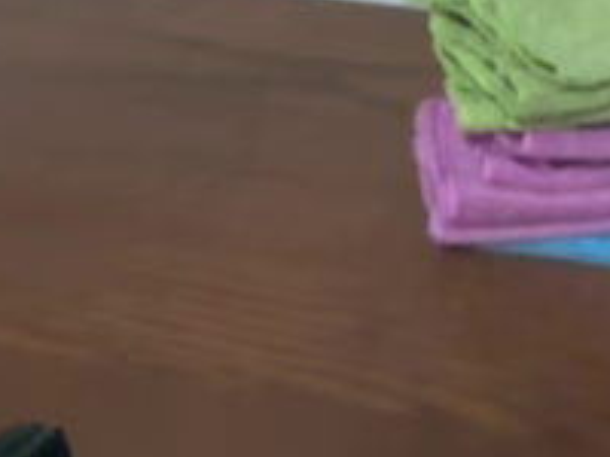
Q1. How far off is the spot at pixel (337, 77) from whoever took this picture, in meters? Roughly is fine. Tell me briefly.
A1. Somewhere near 0.68 metres.

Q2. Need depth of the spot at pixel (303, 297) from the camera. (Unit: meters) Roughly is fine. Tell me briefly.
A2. That's 0.54 metres.

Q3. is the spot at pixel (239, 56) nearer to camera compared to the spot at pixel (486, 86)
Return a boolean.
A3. False

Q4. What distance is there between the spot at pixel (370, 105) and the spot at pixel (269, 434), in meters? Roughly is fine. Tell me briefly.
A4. ~0.25 metres

